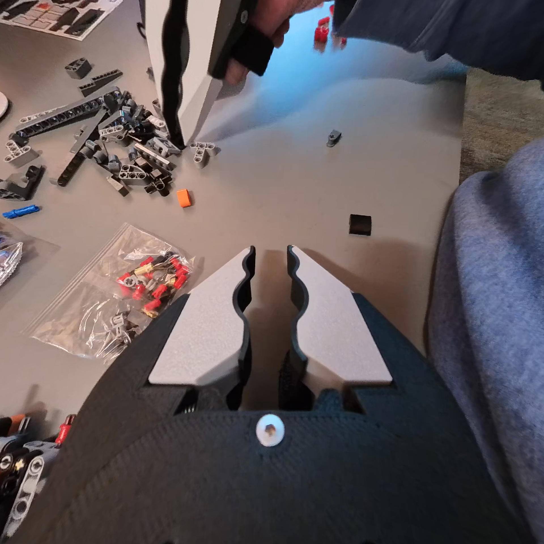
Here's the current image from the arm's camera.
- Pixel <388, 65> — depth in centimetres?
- About 24.9 centimetres.
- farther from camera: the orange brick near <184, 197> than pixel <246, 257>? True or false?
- true
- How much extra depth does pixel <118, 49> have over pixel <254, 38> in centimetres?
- Around 10.6 centimetres deeper.
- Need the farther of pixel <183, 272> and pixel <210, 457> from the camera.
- Pixel <183, 272>.
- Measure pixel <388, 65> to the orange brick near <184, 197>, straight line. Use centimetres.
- Around 26.6 centimetres, point to point.
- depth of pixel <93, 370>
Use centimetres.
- That's 14.9 centimetres.
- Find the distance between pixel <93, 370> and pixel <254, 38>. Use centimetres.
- ~24.9 centimetres
